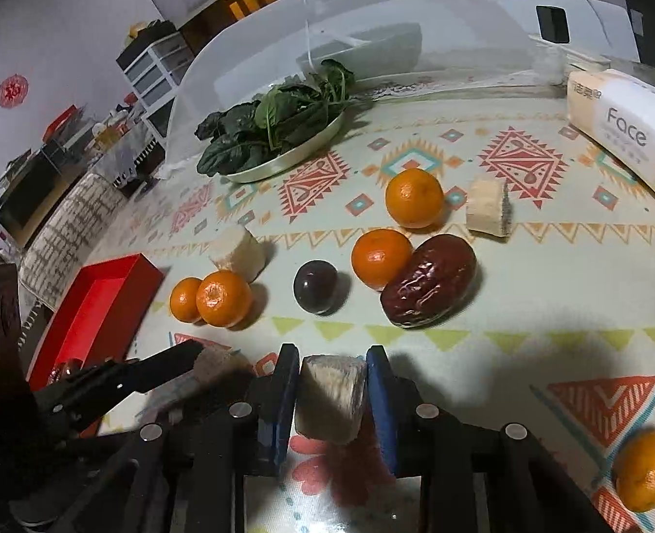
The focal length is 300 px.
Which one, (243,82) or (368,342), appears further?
(243,82)

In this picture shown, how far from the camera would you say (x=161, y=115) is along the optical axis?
1298 mm

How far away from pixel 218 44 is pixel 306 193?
1.364 feet

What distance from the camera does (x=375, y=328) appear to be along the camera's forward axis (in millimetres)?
149

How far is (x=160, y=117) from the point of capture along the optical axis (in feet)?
4.31

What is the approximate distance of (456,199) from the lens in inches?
7.17

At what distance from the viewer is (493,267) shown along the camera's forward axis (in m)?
0.14

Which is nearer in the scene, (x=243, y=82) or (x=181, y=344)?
(x=181, y=344)

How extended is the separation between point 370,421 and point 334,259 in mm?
104

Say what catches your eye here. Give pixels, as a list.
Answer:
- tissue pack [635, 134]

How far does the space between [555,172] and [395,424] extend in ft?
0.67

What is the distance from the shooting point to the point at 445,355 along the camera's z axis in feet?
0.41

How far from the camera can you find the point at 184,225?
1.079ft

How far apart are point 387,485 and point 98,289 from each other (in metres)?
0.44

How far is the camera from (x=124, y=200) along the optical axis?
751mm

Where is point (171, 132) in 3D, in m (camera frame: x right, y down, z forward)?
(-0.306, -0.265, 0.489)

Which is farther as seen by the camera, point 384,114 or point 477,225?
point 384,114

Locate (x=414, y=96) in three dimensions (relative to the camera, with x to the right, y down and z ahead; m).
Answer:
(0.103, -0.203, 0.305)
